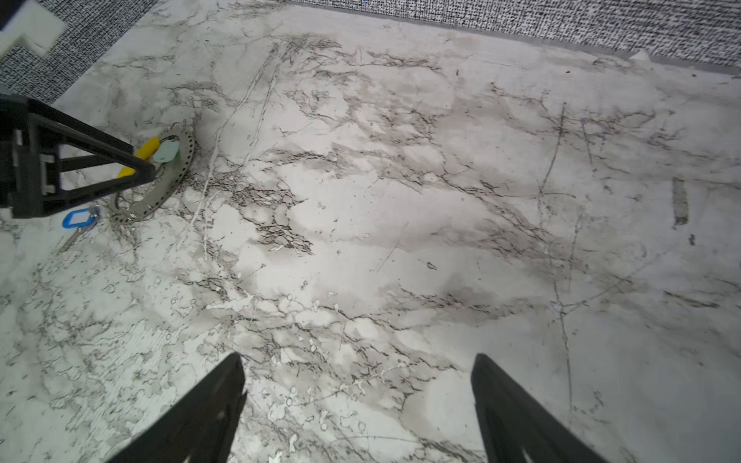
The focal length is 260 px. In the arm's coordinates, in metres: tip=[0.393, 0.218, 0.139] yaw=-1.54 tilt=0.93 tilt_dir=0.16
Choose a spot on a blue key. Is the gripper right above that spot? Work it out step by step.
Blue key: pixel (74, 218)
Where the gripper would land: (383, 362)
Error right in the image ~ -0.378 m
Error up in the image ~ 0.151 m
Image right, in the arm's axes = (cos(yaw), sin(yaw)) = (cos(-1.54), sin(-1.54)) = (0.031, -1.000)
Image up, in the arm's axes = (-sin(yaw), cos(yaw)) = (1.000, 0.031)
Move = error right * image right + error up * image up = -0.378 * (0.031, -1.000) + 0.151 * (1.000, 0.031) = (0.139, 0.383) m
Goal = tip + move = (0.393, 0.218) + (0.139, 0.383) = (0.532, 0.601) m
Length of the move = sqrt(0.139**2 + 0.383**2) = 0.407 m
Lined up (within 0.02 m)? 0.407 >= 0.02, so no
